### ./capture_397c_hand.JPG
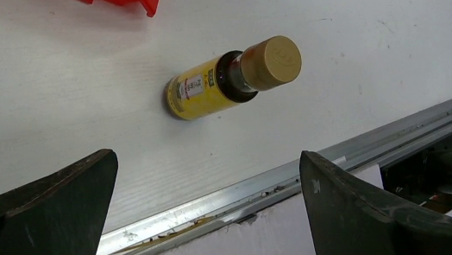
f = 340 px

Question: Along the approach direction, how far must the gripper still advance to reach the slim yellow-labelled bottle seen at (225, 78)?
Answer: ~3.3 inches

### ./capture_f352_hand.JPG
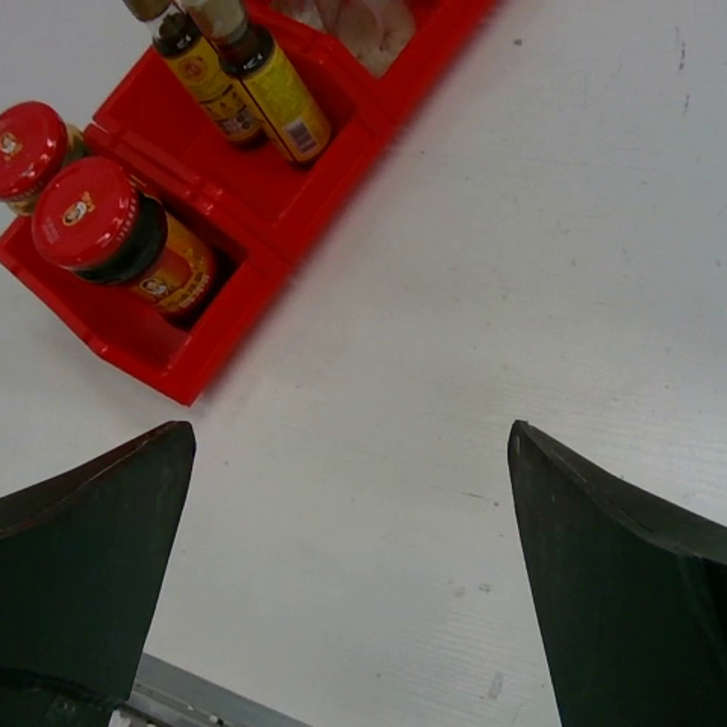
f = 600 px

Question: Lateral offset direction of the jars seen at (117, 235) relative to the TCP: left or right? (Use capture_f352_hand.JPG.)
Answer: Left

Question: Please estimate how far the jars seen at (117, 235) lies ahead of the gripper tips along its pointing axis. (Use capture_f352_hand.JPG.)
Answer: ~6.9 inches

